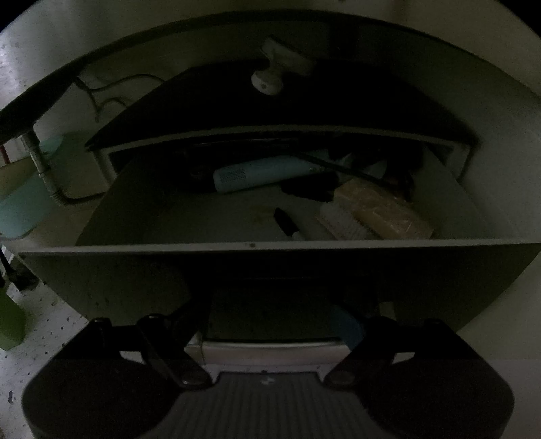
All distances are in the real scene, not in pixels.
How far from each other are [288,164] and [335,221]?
100 mm

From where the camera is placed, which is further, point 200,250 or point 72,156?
point 72,156

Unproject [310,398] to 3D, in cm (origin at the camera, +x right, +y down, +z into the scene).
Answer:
(0.9, 3.4, 4.7)

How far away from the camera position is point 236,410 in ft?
0.14

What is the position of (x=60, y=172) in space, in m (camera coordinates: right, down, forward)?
(-0.590, -0.201, 0.503)

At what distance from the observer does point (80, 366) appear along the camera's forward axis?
0.05 metres

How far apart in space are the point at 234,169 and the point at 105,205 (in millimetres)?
167

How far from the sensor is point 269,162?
0.31 meters

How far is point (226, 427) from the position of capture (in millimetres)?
38

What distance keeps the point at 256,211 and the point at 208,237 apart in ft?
0.23

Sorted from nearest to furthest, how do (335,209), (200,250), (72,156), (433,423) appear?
(433,423)
(200,250)
(335,209)
(72,156)

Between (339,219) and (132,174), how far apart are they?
0.25 m

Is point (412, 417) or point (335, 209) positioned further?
point (335, 209)

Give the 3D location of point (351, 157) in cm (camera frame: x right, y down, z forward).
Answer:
(10.4, -10.7, 29.0)

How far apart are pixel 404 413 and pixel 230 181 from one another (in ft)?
1.00

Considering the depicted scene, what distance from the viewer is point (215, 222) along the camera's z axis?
299mm

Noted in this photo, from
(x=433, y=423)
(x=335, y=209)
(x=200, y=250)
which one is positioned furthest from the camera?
(x=335, y=209)

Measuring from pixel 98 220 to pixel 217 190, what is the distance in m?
0.16

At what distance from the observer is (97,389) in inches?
1.63

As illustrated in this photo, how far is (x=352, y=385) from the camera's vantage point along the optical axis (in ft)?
0.17

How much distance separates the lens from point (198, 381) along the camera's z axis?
0.175 feet

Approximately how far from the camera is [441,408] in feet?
0.12
